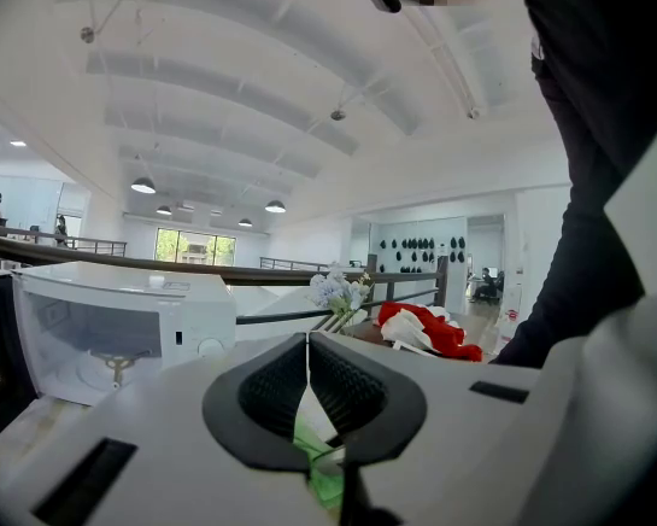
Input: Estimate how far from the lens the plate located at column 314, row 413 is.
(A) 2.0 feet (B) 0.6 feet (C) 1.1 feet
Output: C
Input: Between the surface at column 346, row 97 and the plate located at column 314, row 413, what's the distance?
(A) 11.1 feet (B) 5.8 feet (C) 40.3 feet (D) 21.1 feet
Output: A
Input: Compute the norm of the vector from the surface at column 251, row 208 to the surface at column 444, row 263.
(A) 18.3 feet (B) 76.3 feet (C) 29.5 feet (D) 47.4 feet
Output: A
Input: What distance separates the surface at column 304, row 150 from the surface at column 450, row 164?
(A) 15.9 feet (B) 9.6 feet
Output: B
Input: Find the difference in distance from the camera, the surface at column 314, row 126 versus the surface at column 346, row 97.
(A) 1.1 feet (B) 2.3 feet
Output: B
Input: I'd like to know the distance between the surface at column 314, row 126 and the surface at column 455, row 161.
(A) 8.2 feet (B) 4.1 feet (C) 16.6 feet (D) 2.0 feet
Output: A
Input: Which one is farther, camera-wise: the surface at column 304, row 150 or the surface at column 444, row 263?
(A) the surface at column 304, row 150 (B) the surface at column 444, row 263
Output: A
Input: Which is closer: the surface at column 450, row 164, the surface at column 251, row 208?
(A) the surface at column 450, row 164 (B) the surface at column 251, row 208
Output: A
